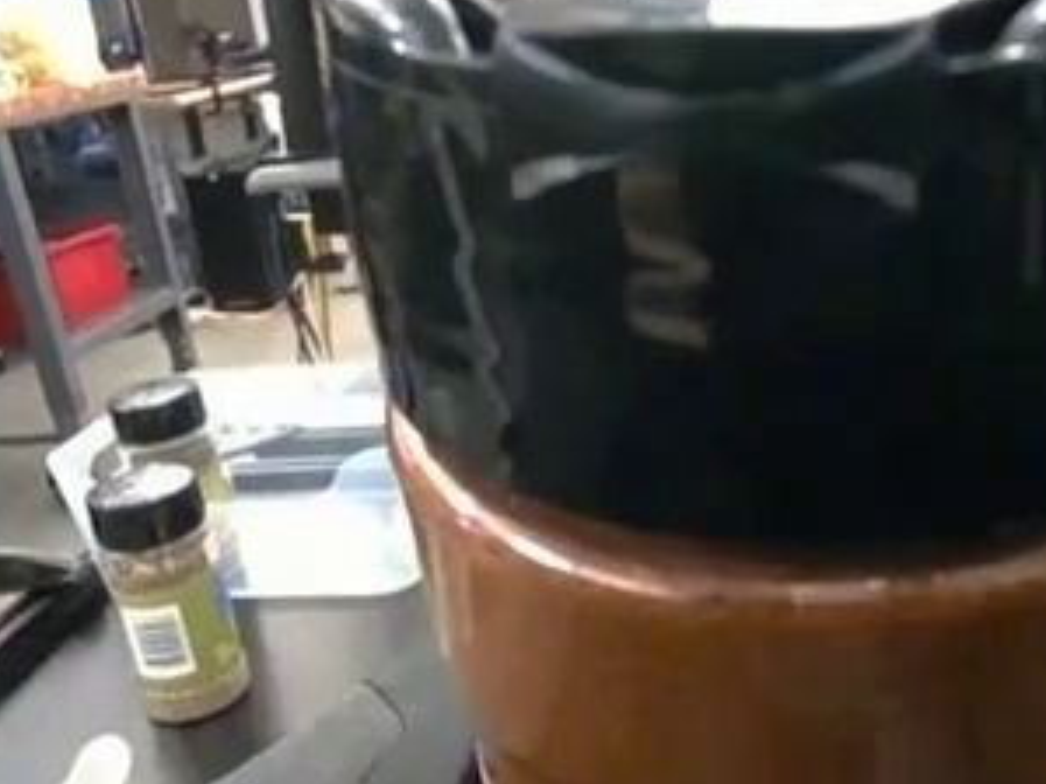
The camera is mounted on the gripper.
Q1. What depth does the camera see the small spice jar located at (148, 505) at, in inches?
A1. 18.1

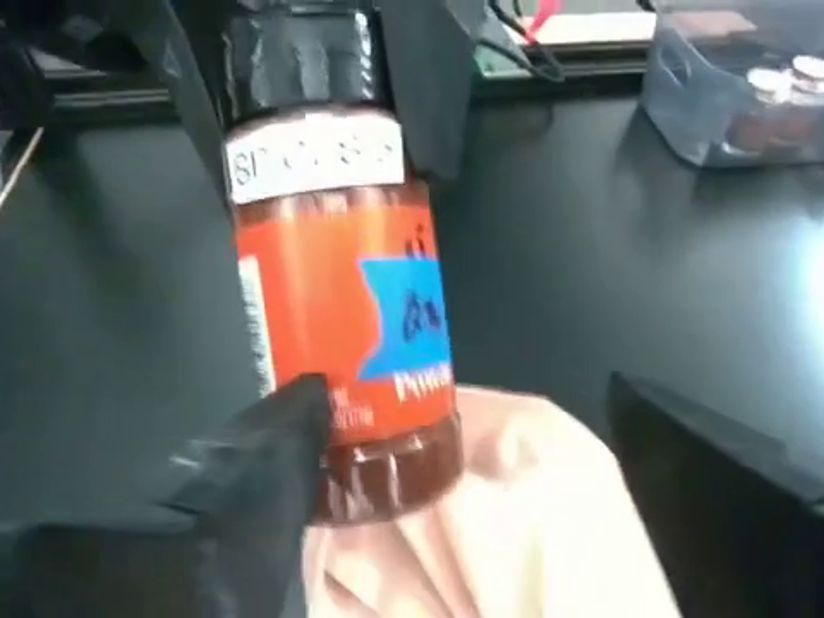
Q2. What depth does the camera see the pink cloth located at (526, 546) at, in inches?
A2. 8.6

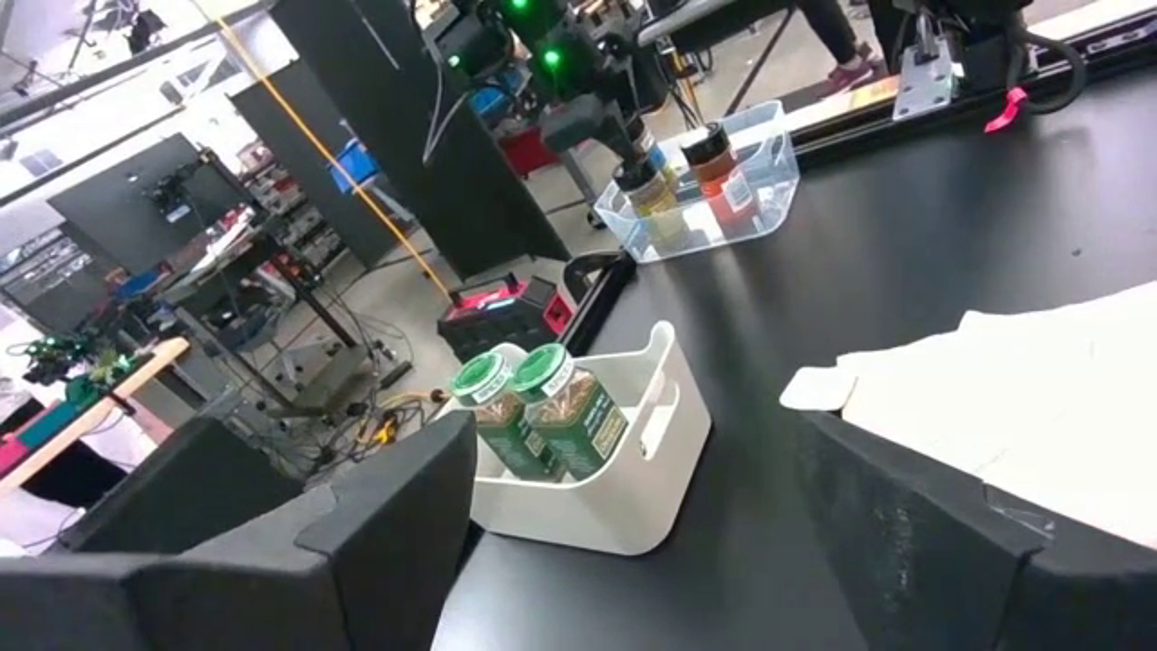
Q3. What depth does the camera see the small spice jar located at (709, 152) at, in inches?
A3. 21.9

